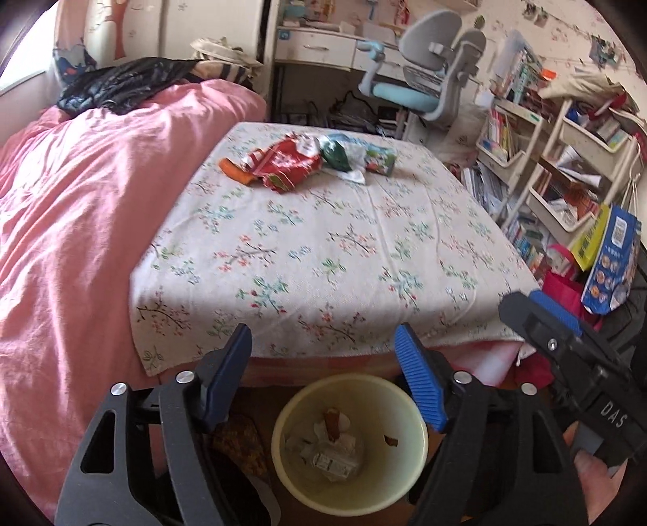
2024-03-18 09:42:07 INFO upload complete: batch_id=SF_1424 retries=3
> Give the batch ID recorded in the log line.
SF_1424
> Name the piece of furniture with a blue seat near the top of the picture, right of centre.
A swivel desk chair
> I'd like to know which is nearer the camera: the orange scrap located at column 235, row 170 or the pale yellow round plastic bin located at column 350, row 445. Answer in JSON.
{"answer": "orange scrap"}
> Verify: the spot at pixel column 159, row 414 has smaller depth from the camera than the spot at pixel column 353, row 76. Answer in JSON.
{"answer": true}
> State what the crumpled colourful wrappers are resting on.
The wrappers are on the white floral cloth.
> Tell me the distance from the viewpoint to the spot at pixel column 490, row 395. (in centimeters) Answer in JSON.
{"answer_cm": 6.4}
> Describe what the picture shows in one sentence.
A gripper with blue pads is held over a pale bin beside a bed with pink bedding and a floral cloth, with a desk, a swivel chair and cluttered shelves in the background.
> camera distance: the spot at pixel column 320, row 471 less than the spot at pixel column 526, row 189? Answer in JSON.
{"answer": true}
